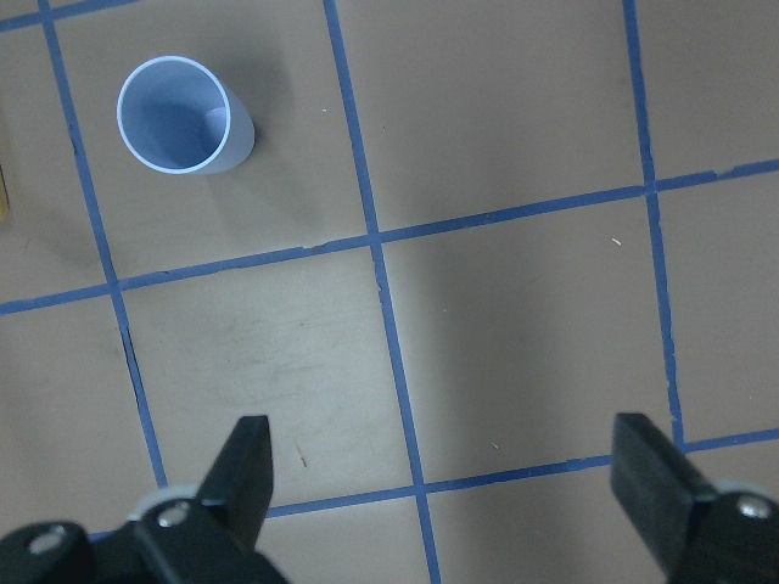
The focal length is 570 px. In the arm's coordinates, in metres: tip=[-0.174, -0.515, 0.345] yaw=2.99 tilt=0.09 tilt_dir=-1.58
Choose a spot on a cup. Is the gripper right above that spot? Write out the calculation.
Cup: pixel (183, 122)
Spot straight below the gripper: (426, 287)
Gap right in the picture ≈ -0.201 m
Gap up in the picture ≈ 0.143 m
Picture right, in the arm's axes = (cos(yaw), sin(yaw)) = (cos(2.99), sin(2.99)) = (-0.989, 0.151)
Picture up, in the arm's axes = (-sin(yaw), cos(yaw)) = (-0.151, -0.989)
Move = gap right × picture right + gap up × picture up = -0.201 × (-0.989, 0.151) + 0.143 × (-0.151, -0.989) = (0.177, -0.172) m
New position = tip + move = (-0.174, -0.515) + (0.177, -0.172) = (0.003, -0.687) m
Length of the move = √(0.177² + (-0.172)²) = 0.247 m
Lined up (within 0.02 m)? 0.247 ≥ 0.02, so no
